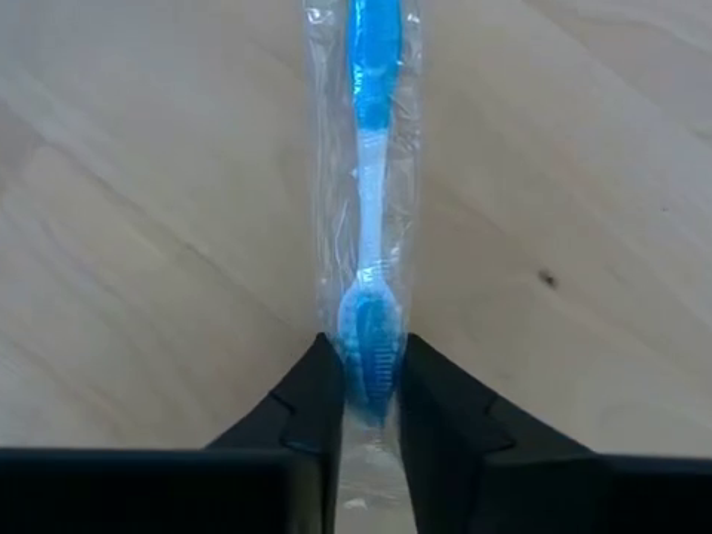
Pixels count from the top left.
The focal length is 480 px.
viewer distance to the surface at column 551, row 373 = 11.2cm
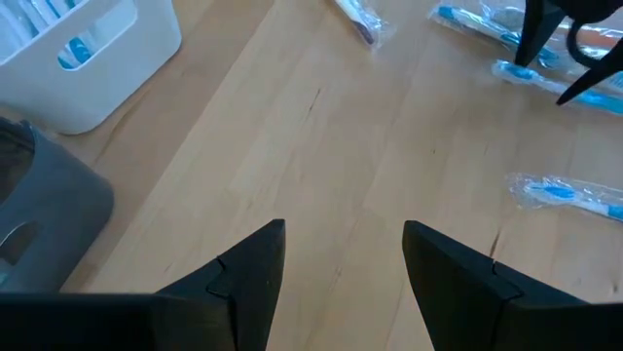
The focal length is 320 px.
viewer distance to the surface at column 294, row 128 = 24.4cm
